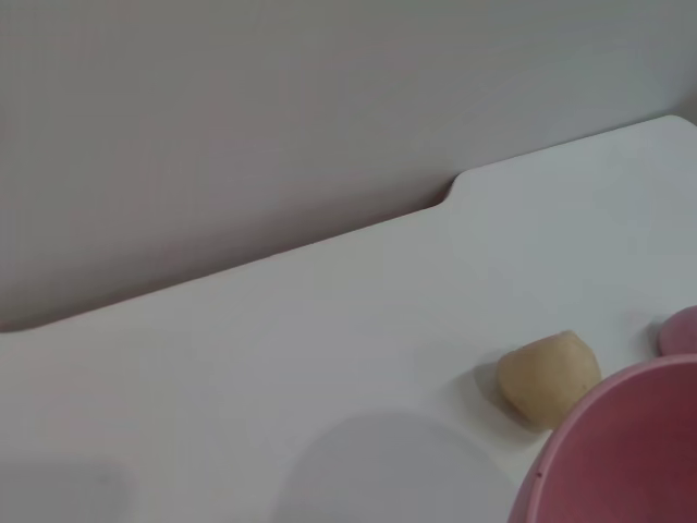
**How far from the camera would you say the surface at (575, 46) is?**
About 19.7in.

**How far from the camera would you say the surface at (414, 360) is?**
About 15.7in.

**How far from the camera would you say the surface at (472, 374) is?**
About 16.0in.

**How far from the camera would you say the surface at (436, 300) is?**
About 17.3in.

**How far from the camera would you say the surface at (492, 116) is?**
About 19.9in.

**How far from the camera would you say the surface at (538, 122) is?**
About 22.2in.

